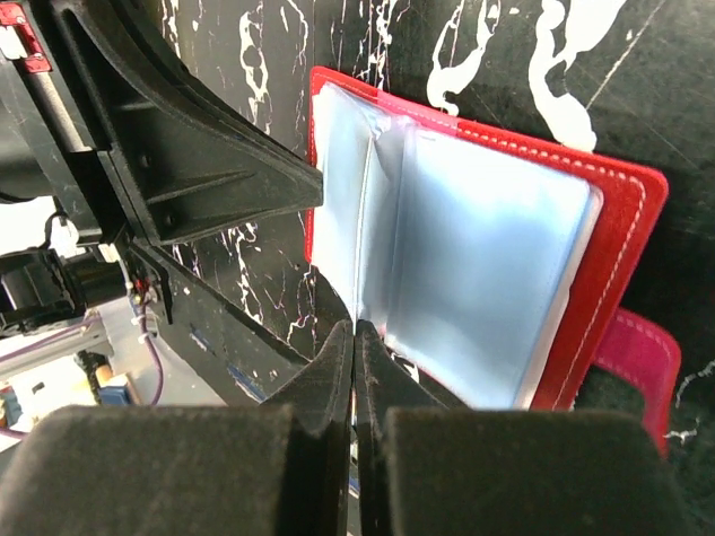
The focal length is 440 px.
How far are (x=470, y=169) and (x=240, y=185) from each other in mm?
108

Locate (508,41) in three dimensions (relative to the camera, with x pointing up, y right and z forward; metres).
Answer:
(0.072, 0.048, 0.141)

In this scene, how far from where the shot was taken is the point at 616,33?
4.71 inches

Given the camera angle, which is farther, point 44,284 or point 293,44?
point 44,284

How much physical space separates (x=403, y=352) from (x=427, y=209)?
0.216 ft

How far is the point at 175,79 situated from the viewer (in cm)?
18.5

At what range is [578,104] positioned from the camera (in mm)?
132

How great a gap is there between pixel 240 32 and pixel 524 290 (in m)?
0.203

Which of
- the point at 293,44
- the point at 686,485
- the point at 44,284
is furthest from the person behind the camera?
the point at 44,284

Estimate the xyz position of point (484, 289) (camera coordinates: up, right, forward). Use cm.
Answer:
(-0.8, 4.5, 15.8)

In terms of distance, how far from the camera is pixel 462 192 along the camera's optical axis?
0.506ft

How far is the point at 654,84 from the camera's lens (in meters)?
0.117

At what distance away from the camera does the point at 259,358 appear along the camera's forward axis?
0.361 metres

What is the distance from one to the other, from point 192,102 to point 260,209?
55 mm

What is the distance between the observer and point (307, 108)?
219mm

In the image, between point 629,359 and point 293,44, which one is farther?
point 293,44

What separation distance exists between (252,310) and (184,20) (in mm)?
198

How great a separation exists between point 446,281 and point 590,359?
0.055 m

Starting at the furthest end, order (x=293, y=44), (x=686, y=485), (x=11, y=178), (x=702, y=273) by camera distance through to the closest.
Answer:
(x=293, y=44)
(x=11, y=178)
(x=686, y=485)
(x=702, y=273)

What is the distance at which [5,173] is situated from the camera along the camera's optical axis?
174mm

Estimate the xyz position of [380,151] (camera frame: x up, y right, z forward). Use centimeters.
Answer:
(4.2, 0.8, 16.2)

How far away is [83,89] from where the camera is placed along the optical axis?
15.9 centimetres
